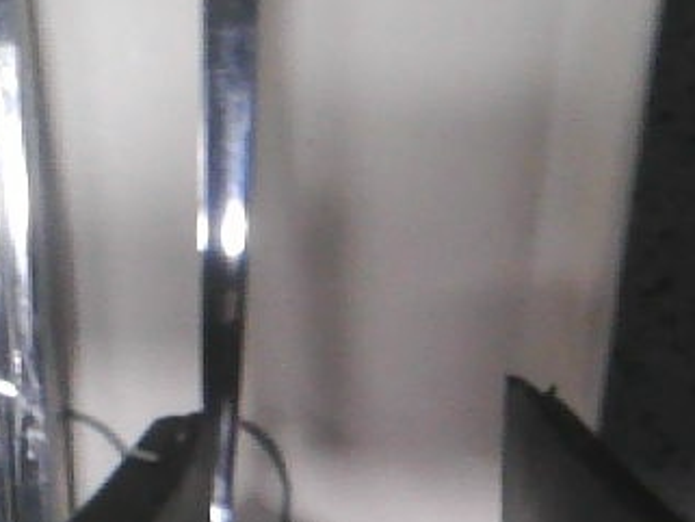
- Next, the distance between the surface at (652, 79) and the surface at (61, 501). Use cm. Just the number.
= 10.3
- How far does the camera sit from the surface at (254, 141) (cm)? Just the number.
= 14.1
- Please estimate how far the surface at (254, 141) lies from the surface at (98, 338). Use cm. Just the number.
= 3.7
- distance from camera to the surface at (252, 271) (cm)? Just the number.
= 14.8
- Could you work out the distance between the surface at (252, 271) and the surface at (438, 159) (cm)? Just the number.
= 3.0
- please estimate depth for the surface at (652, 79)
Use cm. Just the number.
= 13.9
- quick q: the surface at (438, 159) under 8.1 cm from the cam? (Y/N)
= N.
